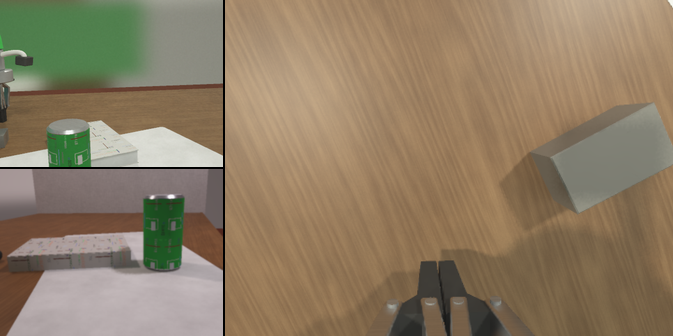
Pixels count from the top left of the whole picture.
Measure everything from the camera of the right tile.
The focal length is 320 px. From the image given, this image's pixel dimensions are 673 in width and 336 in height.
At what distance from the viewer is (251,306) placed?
0.190m

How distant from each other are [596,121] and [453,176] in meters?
0.084

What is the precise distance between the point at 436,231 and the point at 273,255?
0.101m

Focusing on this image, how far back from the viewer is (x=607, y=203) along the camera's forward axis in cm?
20.0

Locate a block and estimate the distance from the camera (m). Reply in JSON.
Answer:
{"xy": [605, 156], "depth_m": 0.163}

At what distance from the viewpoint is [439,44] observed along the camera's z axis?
0.584ft

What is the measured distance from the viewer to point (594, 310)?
210 mm

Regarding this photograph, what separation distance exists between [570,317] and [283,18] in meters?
0.248

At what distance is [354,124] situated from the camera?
18.0 centimetres

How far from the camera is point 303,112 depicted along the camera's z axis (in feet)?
0.578

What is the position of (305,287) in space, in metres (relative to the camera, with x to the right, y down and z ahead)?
(-0.089, 0.074, 0.191)

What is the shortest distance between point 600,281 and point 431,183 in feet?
0.409

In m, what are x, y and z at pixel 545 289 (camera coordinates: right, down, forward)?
(0.060, 0.077, 0.205)

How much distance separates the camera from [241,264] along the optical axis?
185 mm

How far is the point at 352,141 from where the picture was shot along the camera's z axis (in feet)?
0.594

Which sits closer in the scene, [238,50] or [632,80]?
[238,50]
